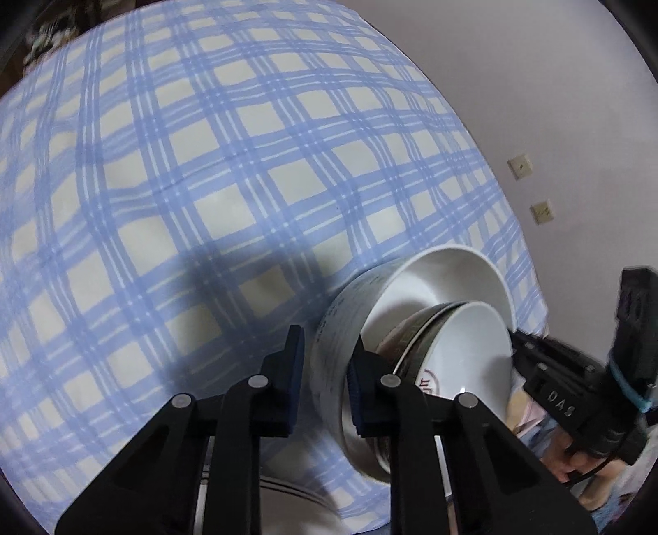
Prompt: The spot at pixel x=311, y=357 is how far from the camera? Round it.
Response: 14 cm

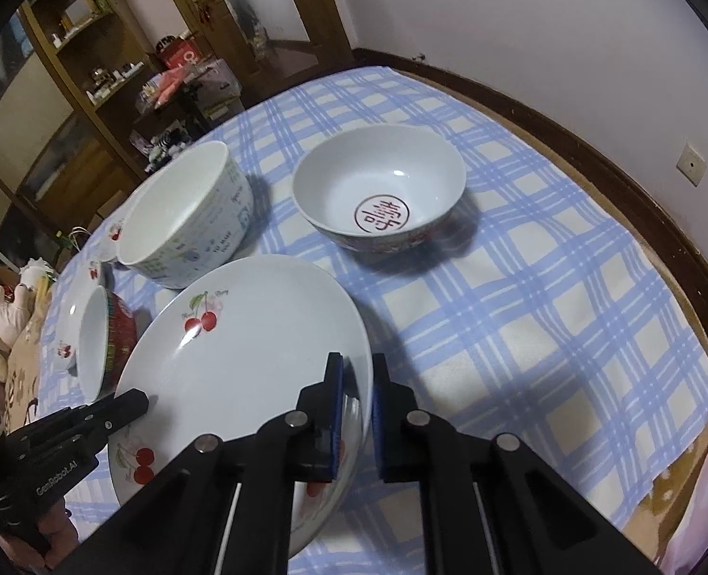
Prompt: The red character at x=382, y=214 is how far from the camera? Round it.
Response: 21 cm

